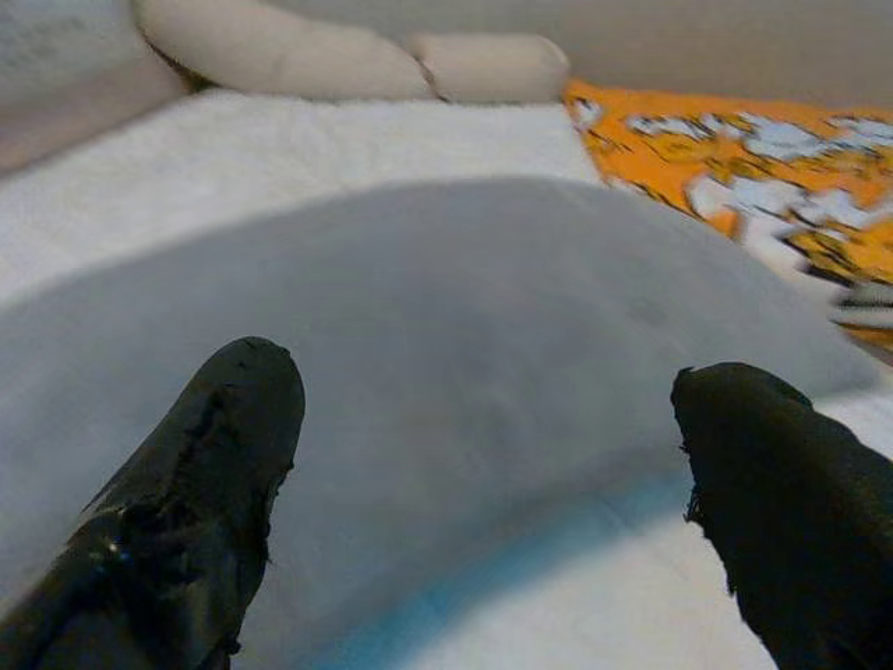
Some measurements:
real length of the cream bolster pillow at (472, 69)?
Roughly 24.9 cm.
